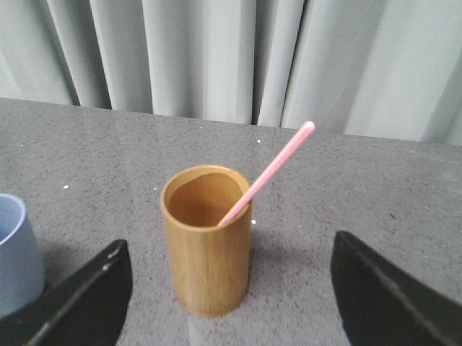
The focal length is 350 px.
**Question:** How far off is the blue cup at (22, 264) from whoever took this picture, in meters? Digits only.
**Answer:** 0.32

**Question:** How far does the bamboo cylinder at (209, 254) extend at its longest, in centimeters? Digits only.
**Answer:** 15

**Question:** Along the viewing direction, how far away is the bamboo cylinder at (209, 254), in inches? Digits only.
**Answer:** 11

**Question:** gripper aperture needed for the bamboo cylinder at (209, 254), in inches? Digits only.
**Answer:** 3

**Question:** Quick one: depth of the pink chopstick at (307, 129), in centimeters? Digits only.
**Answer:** 24

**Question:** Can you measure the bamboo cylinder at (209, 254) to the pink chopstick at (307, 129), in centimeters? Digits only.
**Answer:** 13

